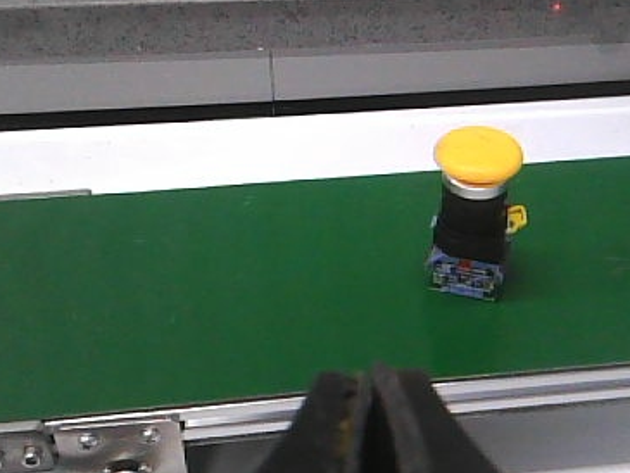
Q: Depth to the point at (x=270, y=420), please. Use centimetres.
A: 35.3 cm
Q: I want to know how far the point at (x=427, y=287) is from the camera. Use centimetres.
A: 39.6 cm
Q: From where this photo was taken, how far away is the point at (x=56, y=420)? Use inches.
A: 13.6 in
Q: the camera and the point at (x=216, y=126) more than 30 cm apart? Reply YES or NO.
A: YES
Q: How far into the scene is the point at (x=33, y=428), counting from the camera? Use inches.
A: 13.5 in
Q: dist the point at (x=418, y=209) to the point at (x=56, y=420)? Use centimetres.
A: 20.3 cm
